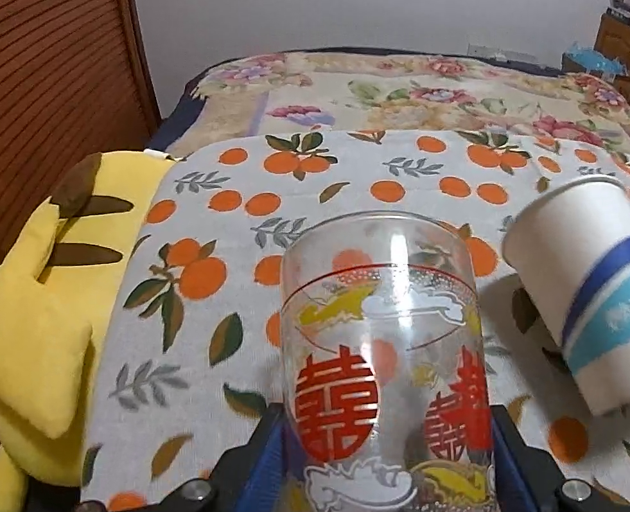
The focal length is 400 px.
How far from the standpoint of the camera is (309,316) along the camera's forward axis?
9.9 centimetres

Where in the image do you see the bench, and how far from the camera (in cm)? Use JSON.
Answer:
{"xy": [393, 159], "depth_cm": 25.3}

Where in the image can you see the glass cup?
[388,397]

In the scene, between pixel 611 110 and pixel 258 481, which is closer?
pixel 258 481

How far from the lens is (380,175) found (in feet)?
0.79

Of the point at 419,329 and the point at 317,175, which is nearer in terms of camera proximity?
the point at 419,329

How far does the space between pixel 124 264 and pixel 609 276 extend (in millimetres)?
396

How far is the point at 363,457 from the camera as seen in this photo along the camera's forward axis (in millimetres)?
77

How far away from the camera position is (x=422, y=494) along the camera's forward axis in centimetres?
7.1

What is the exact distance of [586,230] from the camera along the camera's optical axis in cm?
12.3

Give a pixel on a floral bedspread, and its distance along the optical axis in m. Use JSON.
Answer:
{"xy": [426, 89], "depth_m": 0.958}

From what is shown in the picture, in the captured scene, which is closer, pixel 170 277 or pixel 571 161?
pixel 170 277

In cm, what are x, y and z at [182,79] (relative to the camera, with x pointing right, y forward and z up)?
(-75.0, 191.1, 95.8)

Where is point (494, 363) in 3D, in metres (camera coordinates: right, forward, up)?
(0.075, 0.149, -0.045)

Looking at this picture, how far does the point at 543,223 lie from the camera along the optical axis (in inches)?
5.33

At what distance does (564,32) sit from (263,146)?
7.415ft

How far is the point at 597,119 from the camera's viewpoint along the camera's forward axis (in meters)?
0.90

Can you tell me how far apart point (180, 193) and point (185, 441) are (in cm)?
15.7

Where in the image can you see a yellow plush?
[40, 334]

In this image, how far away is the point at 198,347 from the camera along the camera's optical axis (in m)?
0.17

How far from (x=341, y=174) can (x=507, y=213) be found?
10.4 centimetres
